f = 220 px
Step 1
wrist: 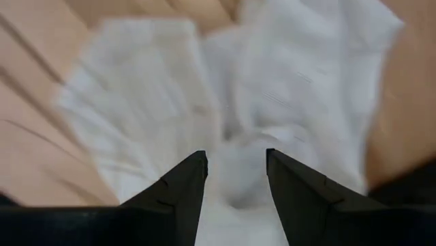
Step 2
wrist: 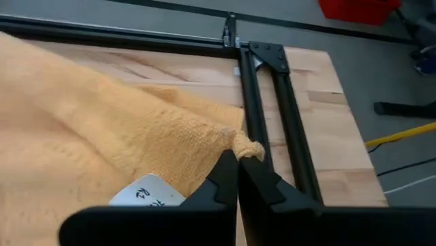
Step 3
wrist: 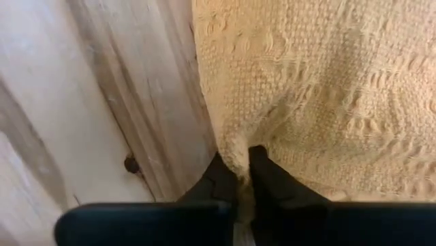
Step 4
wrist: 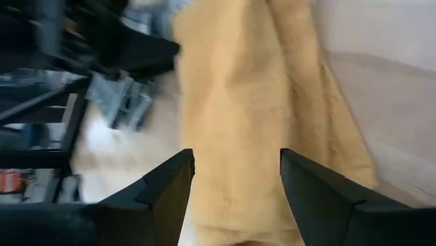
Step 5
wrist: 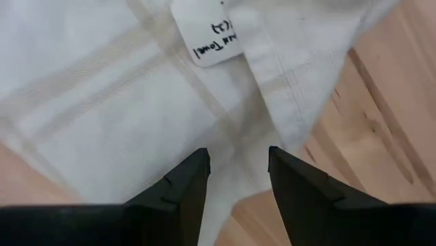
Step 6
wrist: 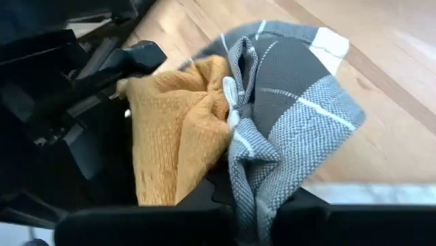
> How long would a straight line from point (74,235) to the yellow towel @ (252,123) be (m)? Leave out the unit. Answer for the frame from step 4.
0.148
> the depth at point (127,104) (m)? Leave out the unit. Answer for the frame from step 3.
0.089
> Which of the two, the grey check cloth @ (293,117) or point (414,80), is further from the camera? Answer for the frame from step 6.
point (414,80)
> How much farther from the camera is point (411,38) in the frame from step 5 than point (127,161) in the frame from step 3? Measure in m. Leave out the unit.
0.051
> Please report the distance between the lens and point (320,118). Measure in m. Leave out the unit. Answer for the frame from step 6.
0.070
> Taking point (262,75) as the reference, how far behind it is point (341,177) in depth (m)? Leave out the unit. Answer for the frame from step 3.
0.020
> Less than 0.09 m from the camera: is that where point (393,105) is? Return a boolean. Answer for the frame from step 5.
False
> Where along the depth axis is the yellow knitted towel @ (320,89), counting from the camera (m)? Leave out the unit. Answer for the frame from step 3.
0.095
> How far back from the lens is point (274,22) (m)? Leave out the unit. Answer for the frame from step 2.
1.628
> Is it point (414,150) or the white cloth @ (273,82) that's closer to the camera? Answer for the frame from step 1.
white cloth @ (273,82)
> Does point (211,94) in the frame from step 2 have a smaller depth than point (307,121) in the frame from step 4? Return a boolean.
False
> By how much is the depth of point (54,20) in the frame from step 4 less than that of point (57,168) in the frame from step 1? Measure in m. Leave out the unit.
0.039
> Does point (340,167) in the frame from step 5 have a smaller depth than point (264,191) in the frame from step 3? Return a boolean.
False
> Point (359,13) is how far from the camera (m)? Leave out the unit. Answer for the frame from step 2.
1.764
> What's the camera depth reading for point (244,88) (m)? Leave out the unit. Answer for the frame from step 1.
0.163
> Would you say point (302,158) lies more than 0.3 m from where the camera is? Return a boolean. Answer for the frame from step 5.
False
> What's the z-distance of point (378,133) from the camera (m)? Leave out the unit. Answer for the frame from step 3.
0.100
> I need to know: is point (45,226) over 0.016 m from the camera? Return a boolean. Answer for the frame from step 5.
True
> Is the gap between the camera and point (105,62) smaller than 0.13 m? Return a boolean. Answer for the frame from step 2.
False
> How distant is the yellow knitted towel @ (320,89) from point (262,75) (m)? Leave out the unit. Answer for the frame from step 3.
0.029
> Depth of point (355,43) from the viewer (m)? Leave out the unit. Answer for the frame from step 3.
0.091
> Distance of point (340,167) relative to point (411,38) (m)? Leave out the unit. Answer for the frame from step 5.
0.097
